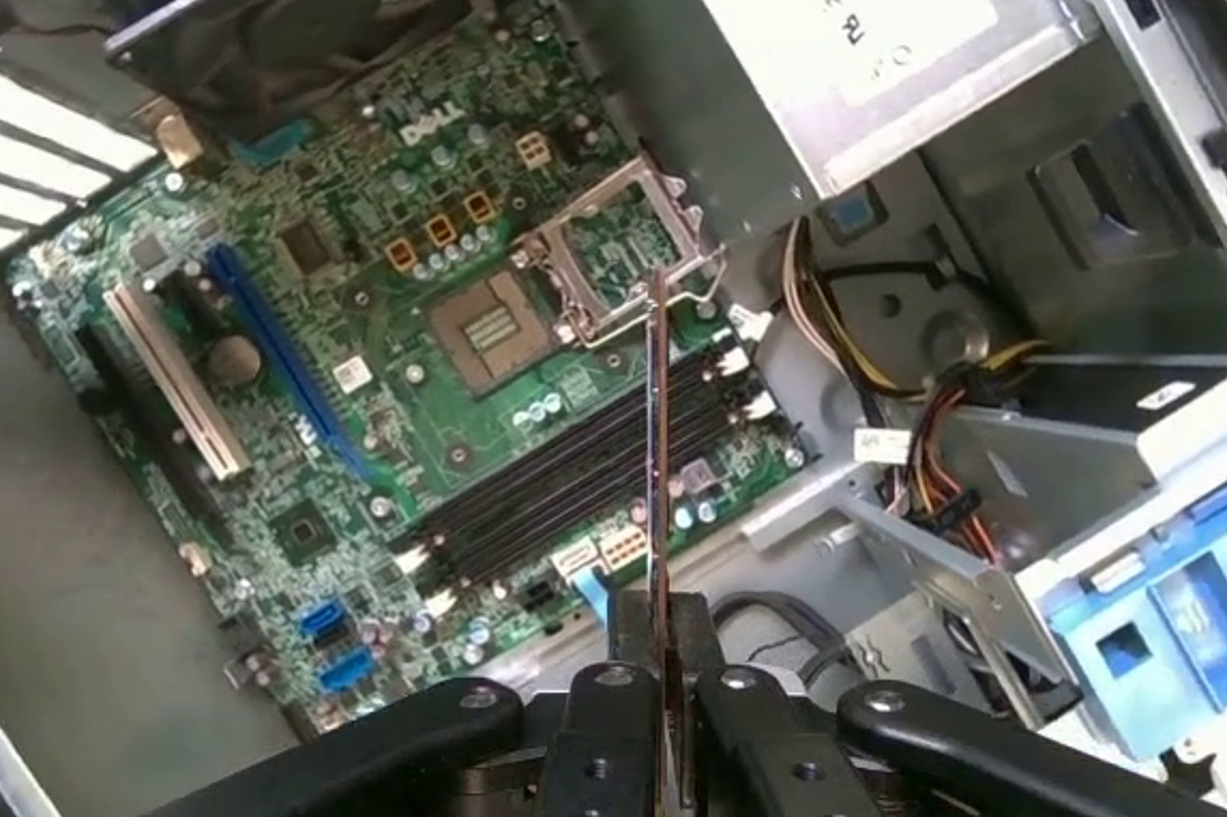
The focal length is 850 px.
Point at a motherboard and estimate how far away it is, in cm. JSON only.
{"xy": [350, 342], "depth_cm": 34.8}
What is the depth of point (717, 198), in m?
0.295
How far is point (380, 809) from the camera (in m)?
0.095
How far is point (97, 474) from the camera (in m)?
0.333
